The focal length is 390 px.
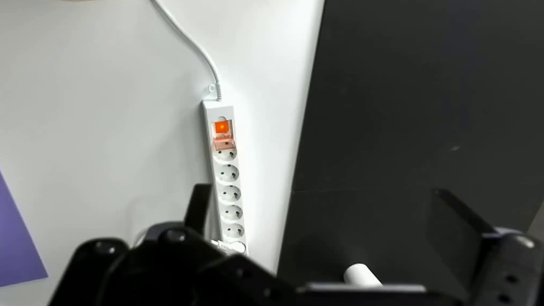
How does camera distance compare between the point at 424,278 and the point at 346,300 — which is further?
the point at 424,278

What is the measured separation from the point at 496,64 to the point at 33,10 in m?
0.758

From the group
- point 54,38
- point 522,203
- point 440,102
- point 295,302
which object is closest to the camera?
point 295,302

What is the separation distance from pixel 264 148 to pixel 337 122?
13.9 centimetres

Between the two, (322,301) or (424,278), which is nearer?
(322,301)

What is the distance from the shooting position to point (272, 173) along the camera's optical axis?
0.738 m

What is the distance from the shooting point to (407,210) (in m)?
0.853

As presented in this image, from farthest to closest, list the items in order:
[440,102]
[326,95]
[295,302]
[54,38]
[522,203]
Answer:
[522,203]
[440,102]
[326,95]
[54,38]
[295,302]

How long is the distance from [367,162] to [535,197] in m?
0.427

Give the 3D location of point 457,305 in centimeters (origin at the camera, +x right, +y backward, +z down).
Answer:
(4.2, -9.3, 3.5)

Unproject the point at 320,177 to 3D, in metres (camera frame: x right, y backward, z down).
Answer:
(0.092, -0.767, 0.048)

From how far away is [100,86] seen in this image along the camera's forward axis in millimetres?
583

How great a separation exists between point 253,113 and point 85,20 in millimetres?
290

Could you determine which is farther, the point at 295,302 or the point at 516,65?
the point at 516,65

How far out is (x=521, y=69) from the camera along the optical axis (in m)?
0.755

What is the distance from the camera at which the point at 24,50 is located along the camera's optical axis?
53.2cm

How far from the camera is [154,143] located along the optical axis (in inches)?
25.56

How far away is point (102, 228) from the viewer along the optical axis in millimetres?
697

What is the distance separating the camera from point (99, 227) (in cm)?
69.5

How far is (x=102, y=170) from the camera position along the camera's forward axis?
647 millimetres

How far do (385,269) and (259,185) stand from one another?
394 millimetres

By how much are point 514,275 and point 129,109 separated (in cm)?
59.5

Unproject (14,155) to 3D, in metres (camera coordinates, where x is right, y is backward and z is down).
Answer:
(-0.404, -0.594, 0.003)
